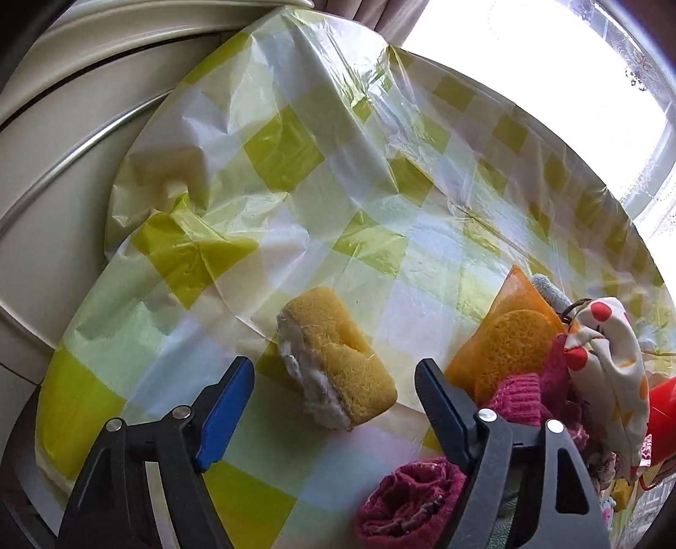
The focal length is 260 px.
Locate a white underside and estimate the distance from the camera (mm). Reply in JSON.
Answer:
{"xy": [315, 386], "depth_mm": 104}

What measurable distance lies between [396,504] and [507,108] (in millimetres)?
515

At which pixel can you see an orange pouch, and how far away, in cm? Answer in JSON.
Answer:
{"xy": [513, 334], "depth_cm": 14.5}

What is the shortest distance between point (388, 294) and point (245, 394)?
5.16 inches

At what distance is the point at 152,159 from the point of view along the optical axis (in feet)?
0.350

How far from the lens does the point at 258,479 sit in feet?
0.359

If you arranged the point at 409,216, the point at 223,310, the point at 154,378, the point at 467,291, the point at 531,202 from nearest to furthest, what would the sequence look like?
1. the point at 154,378
2. the point at 223,310
3. the point at 467,291
4. the point at 409,216
5. the point at 531,202

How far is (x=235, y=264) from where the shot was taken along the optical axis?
0.141 m

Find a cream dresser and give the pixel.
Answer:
(64, 127)

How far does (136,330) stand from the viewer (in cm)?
9.4

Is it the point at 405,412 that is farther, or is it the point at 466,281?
the point at 466,281

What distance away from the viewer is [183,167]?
0.118 meters

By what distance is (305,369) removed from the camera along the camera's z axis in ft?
0.351

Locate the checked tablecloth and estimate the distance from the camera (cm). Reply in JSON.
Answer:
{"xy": [296, 178], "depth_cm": 18.8}

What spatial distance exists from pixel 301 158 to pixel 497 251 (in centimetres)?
24.4

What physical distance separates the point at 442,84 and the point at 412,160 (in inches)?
7.76

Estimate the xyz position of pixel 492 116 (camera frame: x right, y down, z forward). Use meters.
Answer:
(0.255, -0.280, 0.291)

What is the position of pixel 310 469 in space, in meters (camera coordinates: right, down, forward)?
(-0.013, 0.098, 0.118)

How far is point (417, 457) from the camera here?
0.132 m

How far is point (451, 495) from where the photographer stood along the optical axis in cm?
7.7

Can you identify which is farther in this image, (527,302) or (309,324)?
(527,302)

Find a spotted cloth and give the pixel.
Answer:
[604,351]
